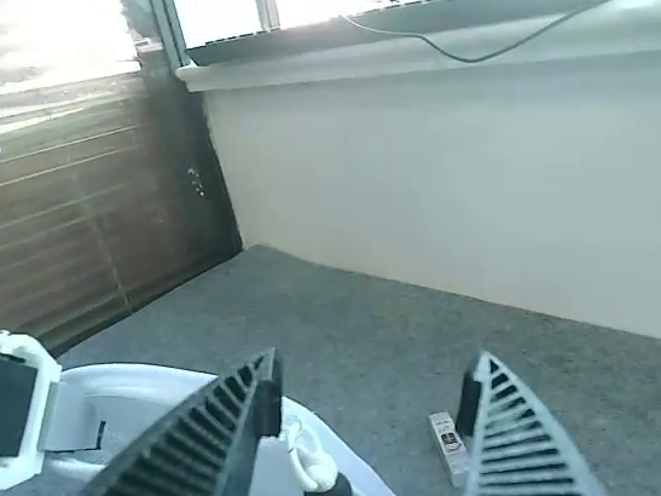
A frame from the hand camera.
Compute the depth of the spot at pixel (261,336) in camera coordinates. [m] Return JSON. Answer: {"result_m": 0.595}
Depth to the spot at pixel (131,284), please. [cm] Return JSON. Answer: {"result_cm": 77.2}
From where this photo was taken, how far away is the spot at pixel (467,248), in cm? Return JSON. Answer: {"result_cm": 60.3}
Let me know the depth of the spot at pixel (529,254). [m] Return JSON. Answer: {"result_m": 0.553}
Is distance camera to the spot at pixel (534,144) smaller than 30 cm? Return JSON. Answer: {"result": false}
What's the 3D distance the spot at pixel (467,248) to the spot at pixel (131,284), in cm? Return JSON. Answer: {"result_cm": 46.9}
